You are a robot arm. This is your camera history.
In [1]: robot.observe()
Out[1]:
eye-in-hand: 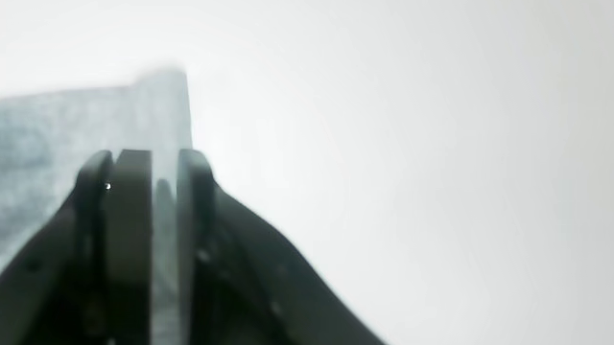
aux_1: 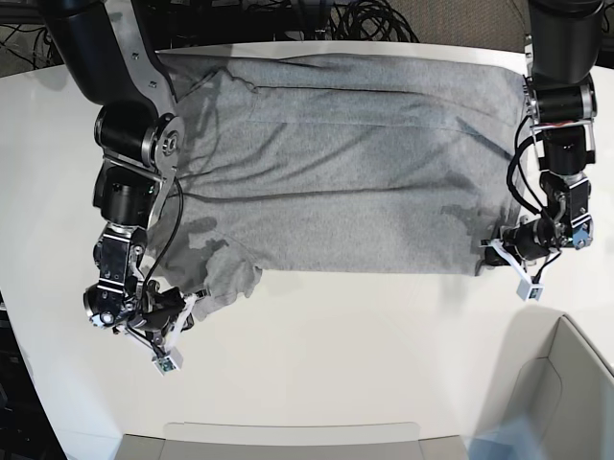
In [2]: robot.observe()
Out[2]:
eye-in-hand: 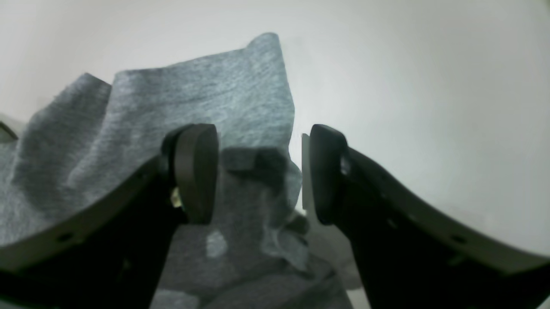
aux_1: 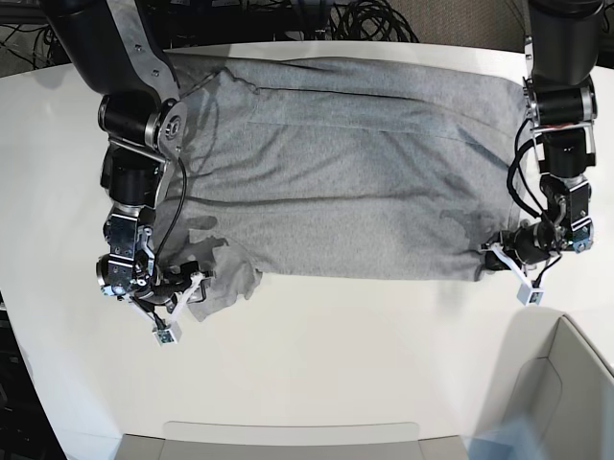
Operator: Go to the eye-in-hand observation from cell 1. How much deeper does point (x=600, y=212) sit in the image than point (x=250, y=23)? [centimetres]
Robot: roughly 3.1 cm
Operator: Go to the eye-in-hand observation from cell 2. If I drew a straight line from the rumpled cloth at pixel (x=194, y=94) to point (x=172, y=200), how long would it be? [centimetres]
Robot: roughly 6.7 cm
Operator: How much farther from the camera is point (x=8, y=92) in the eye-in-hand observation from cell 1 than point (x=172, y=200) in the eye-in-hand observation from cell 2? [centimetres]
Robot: 8.0 cm
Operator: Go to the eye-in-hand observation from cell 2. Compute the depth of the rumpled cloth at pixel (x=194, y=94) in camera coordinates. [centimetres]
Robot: roughly 12.7 cm
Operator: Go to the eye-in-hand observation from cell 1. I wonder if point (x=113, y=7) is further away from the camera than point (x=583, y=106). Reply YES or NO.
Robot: NO
